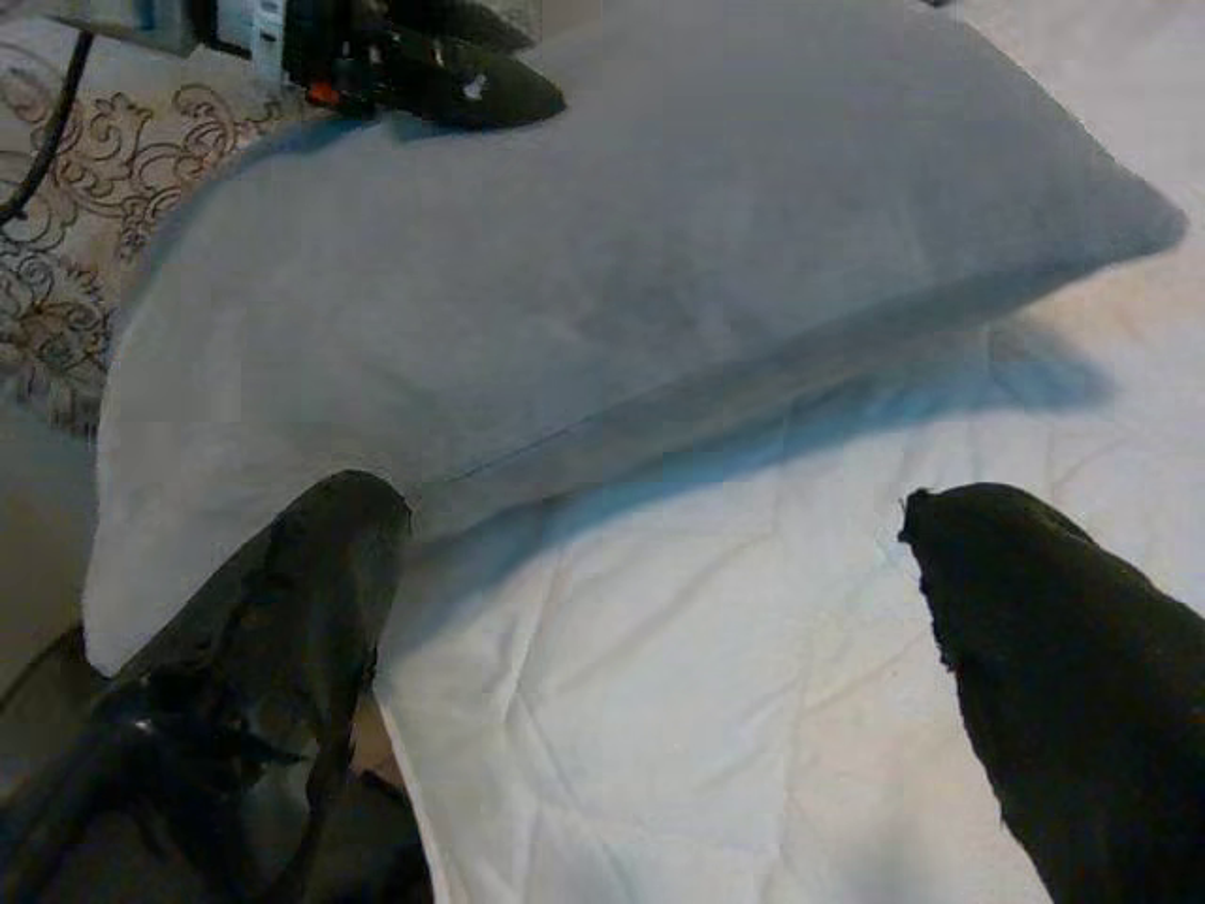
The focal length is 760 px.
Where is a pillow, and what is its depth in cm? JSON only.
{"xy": [780, 193], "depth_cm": 26.5}
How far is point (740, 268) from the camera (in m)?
0.26
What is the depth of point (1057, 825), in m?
0.07
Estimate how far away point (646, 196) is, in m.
0.27
